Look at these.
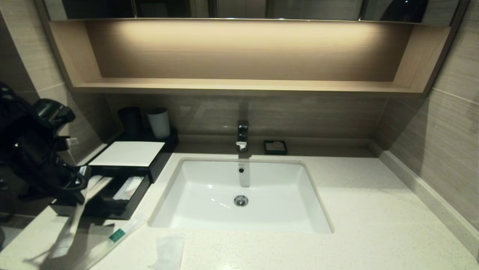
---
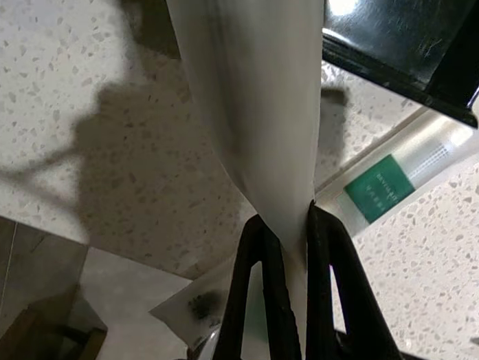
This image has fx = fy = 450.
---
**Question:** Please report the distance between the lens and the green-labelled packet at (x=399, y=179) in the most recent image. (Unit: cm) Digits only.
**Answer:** 22.1

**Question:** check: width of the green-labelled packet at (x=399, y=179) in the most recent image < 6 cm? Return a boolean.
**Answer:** True

